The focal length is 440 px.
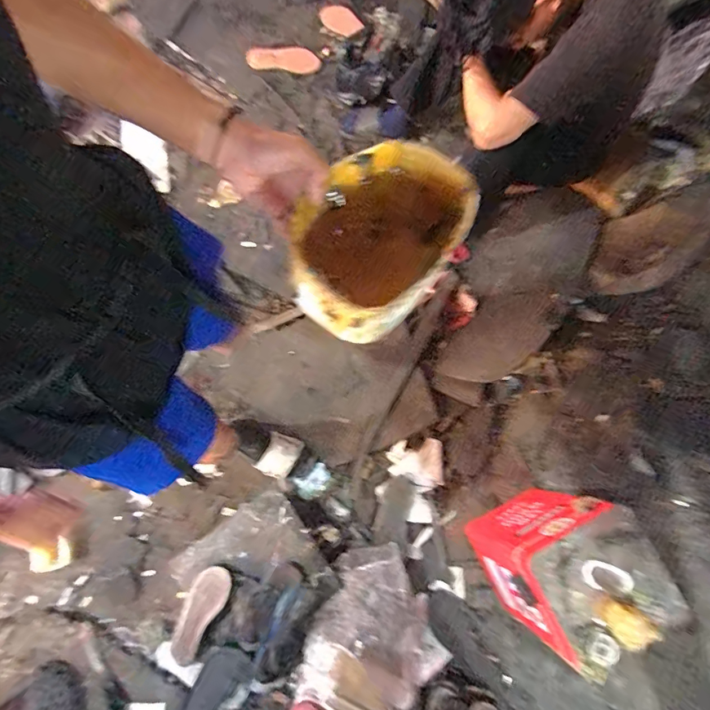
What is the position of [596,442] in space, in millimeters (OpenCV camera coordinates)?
(659, 239, 1193)

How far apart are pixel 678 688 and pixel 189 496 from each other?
1311 millimetres

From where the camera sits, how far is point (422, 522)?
115.3cm

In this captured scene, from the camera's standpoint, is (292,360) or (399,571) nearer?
(399,571)

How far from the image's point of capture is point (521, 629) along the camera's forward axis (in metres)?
1.102

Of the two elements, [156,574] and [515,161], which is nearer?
[156,574]

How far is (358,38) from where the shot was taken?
1.396m

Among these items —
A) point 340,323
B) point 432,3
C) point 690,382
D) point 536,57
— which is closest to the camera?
point 340,323

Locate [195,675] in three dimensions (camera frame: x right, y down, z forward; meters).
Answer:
(-0.379, 0.760, 1.044)

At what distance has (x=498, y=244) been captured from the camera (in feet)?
4.225

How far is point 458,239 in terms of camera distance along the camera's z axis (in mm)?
434

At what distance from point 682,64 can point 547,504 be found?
3.909ft

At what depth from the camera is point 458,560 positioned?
111.6 centimetres

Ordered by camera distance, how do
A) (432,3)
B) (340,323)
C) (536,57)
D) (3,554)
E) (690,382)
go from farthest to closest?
(432,3) → (690,382) → (3,554) → (536,57) → (340,323)

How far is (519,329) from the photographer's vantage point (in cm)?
126.1

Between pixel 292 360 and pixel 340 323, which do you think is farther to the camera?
pixel 292 360

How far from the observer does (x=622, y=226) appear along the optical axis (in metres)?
1.194

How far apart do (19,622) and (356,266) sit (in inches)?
48.08

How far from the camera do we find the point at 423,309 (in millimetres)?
1267

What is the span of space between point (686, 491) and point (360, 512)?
0.869 meters

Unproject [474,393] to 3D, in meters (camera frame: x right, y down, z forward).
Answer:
(0.339, 0.107, 1.237)

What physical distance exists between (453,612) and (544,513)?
14.02 inches

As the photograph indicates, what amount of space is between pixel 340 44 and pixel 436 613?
66.39 inches
